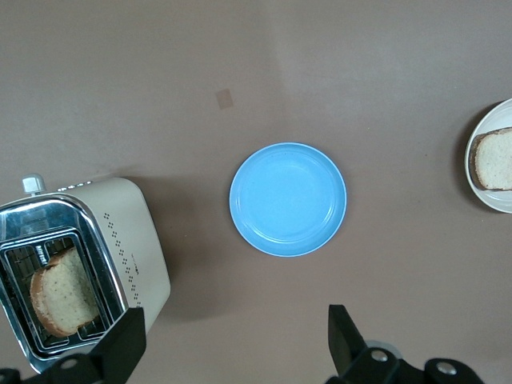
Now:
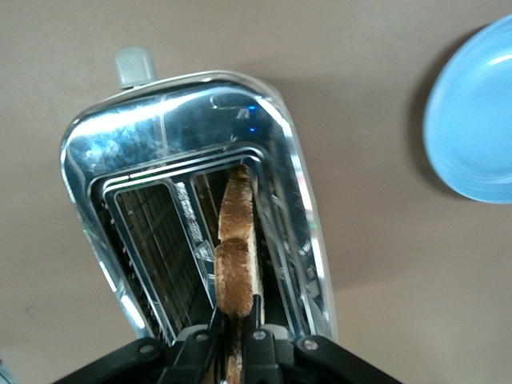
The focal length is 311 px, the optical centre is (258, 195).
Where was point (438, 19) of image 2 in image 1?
[233, 145]
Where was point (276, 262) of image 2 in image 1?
[93, 288]
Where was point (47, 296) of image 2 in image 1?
out of view
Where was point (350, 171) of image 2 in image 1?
[194, 234]
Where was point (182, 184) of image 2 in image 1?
[40, 246]
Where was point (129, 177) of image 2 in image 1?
[12, 243]
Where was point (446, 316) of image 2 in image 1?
[280, 340]
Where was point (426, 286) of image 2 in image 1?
[260, 317]
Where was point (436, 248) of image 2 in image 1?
[261, 288]
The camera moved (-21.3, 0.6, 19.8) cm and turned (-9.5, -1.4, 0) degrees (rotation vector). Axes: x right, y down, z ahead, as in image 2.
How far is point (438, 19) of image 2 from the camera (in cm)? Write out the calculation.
In image 1: (233, 145)
Lens distortion: small
Without the rotation = (233, 145) rotated by (9.5, 1.4, 0) degrees = (240, 90)
Parallax in x = 240 - 438 = -198 px
Pixels from centre = 240 - 258 = -18 px
Depth = (focal length × move right - pixels from centre × move ahead) / parallax = (311 × (-21.3) - (-18) × 19.8) / (-198) = (-6624.3 - (-356.4)) / (-198) = -6267.9 / (-198) = 31.7 cm
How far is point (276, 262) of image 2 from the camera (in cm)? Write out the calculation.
In image 1: (93, 288)
Lens distortion: small
Without the rotation = (93, 288) rotated by (9.5, 1.4, 0) degrees = (108, 233)
Parallax in x = 108 - 276 = -168 px
Pixels from centre = 108 - 258 = -150 px
Depth = (focal length × move right - pixels from centre × move ahead) / parallax = (311 × (-21.3) - (-150) × 19.8) / (-168) = (-6624.3 - (-2970)) / (-168) = -3654.3 / (-168) = 21.8 cm
